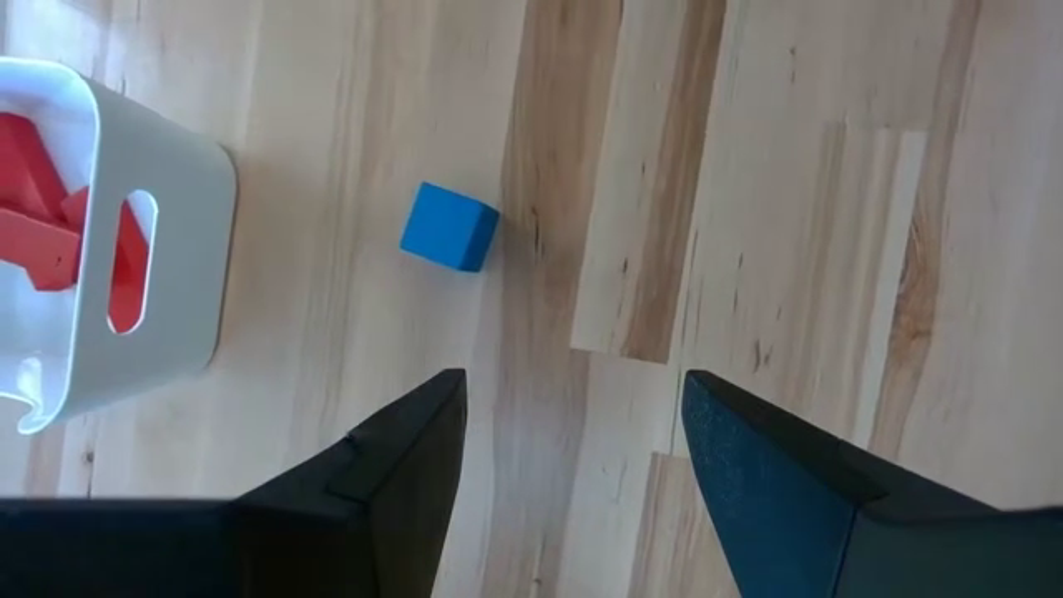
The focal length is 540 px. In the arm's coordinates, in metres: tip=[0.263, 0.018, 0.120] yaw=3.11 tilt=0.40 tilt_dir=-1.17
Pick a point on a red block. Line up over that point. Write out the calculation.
Red block: pixel (39, 241)
Spot straight below the gripper: (612, 347)
Gap right in the picture ≈ -0.268 m
Gap up in the picture ≈ 0.052 m
Picture right, in the arm's axes = (cos(yaw), sin(yaw)) = (cos(3.11), sin(3.11)) = (-1.000, 0.032)
Picture up, in the arm's axes = (-sin(yaw), cos(yaw)) = (-0.032, -1.000)
Move = gap right × picture right + gap up × picture up = -0.268 × (-1.000, 0.032) + 0.052 × (-0.032, -1.000) = (0.266, -0.061) m
Goal = tip + move = (0.263, 0.018) + (0.266, -0.061) = (0.529, -0.043) m
Length of the move = √(0.266² + (-0.061)²) = 0.273 m
Lined up before the move (within 0.02 m)? 0.273 ≥ 0.02, so no
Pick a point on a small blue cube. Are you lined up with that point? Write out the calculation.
Small blue cube: pixel (452, 223)
Spot straight below the gripper: (612, 347)
Gap right in the picture ≈ -0.064 m
Gap up in the picture ≈ 0.054 m
Picture right, in the arm's axes = (cos(yaw), sin(yaw)) = (cos(3.11), sin(3.11)) = (-1.000, 0.032)
Picture up, in the arm's axes = (-sin(yaw), cos(yaw)) = (-0.032, -1.000)
Move = gap right × picture right + gap up × picture up = -0.064 × (-1.000, 0.032) + 0.054 × (-0.032, -1.000) = (0.062, -0.056) m
Goal = tip + move = (0.263, 0.018) + (0.062, -0.056) = (0.325, -0.038) m
Length of the move = √(0.062² + (-0.056)²) = 0.084 m
Lined up (within 0.02 m)? 0.084 ≥ 0.02, so no
